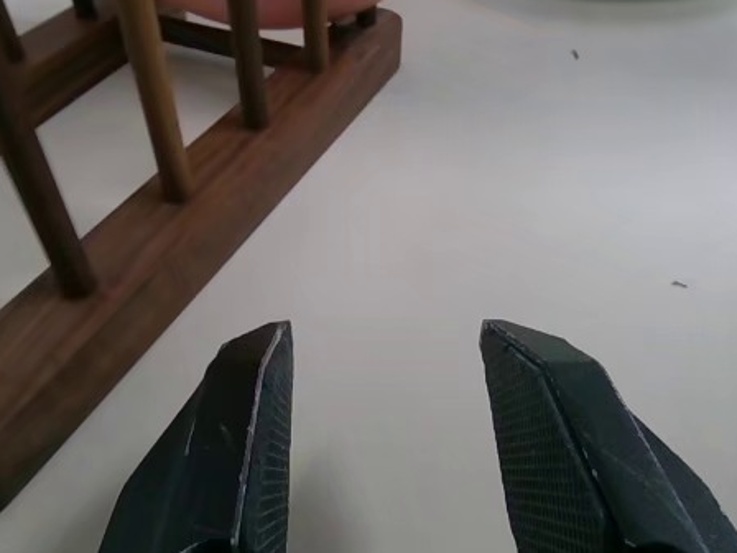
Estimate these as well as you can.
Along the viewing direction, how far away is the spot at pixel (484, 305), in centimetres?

17.2 centimetres.

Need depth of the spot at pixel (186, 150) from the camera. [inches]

7.4 inches.

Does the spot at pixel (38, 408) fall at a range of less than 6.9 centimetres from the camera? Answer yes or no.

No.

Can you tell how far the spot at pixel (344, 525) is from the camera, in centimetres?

12.7 centimetres.

